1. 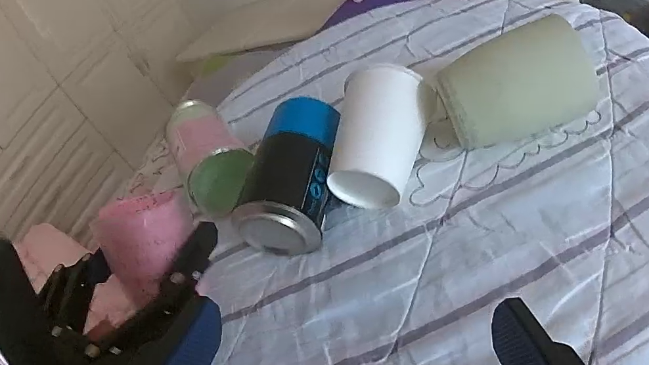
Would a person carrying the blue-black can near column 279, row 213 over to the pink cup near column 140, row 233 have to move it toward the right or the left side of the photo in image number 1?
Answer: Left
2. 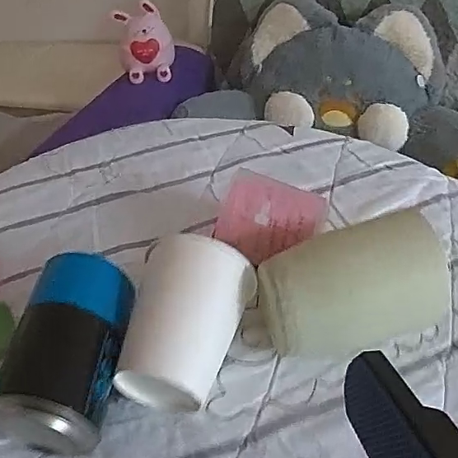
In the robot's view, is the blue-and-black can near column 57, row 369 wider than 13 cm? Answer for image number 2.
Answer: No
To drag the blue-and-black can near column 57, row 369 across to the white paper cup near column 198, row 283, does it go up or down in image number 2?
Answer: Up
